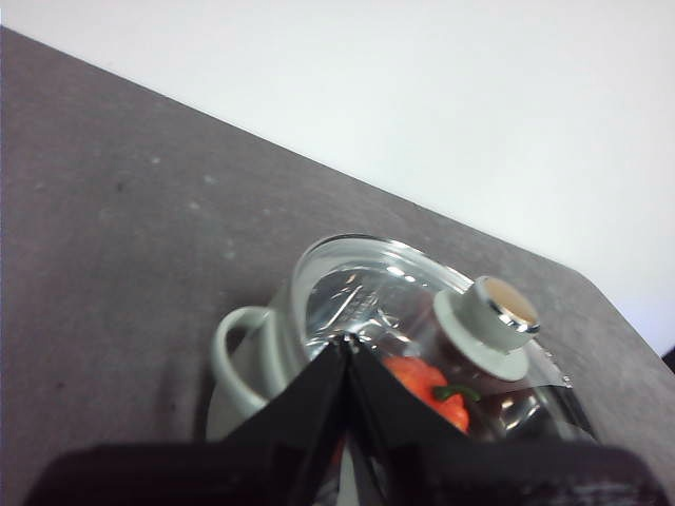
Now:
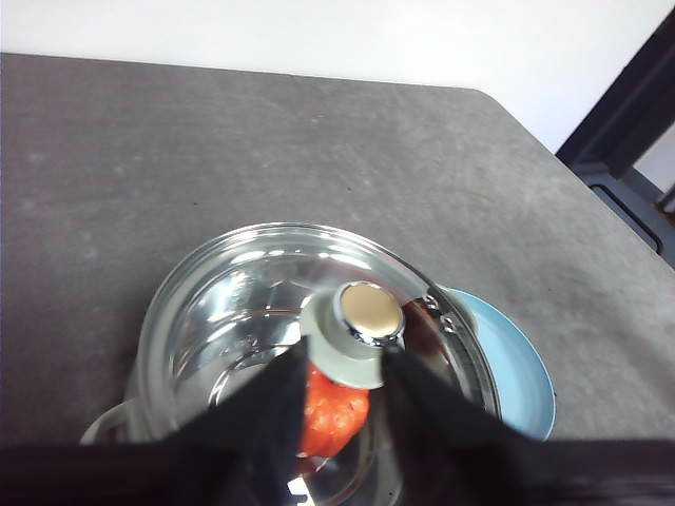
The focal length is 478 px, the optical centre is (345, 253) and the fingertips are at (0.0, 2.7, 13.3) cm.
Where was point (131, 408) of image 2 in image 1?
[271, 318]
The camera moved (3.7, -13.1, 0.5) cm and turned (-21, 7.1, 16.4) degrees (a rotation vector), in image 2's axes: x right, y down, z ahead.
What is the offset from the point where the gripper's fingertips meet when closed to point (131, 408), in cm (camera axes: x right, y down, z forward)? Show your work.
Match in image 1: (271, 318)
Lens distortion: small
Without the rotation = (271, 318) rotated by (21, -7.1, -16.4) degrees = (205, 170)
Shift in y = 170 - 408 = -238 px
Pixels from centre = 170 - 253 = -83 px
Depth = (focal length · move down - pixels from centre · move ahead) / shift = (478 · (-13.1) - (-83) · 0.5) / (-238) = (-6261.8 - (-41.5)) / (-238) = -6220.3 / (-238) = 26.1 cm
Right of the camera = (x - centre x) · depth / focal length = (131 - 345) · 26.1 / 478 = -11.7 cm
Down from the camera = (y - centre y) · depth / focal length = (408 - 253) · 26.1 / 478 = 8.5 cm
Offset = (right, down, depth) - fingertips = (-11.7, 8.5, 26.1) - (0.0, 2.7, 13.3) = (-11.7, 5.8, 12.8) cm
Between the fingers? no
